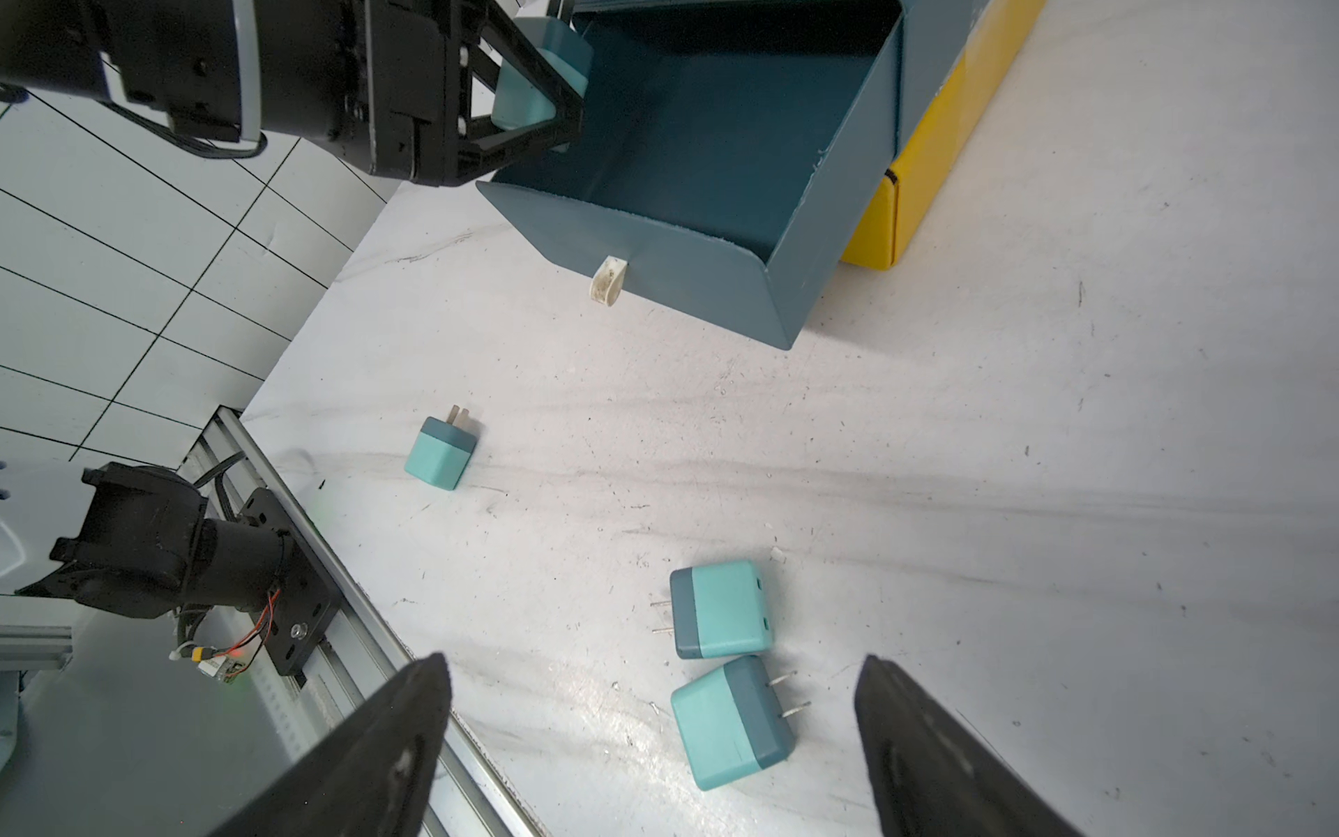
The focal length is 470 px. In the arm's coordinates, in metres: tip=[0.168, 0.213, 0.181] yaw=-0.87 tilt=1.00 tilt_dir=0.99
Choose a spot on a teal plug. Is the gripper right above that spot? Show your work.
Teal plug: at (443, 446)
Going straight down, the gripper lands at: (792, 684)
Offset right in the picture ~ -0.242 m
Offset up in the picture ~ 0.149 m
Picture right, in the arm's axes = (cos(yaw), sin(yaw)) = (cos(-0.87), sin(-0.87)) = (0.645, -0.764)
Picture up, in the arm's axes = (-sin(yaw), cos(yaw)) = (0.764, 0.645)
Move = offset right * picture right + offset up * picture up = -0.242 * (0.645, -0.764) + 0.149 * (0.764, 0.645) = (-0.042, 0.281) m
Goal = tip + move = (0.168, 0.213) + (-0.042, 0.281) = (0.126, 0.494) m
Length of the move = sqrt((-0.042)**2 + 0.281**2) = 0.284 m
Lined up (within 0.02 m)? 0.284 >= 0.02, so no
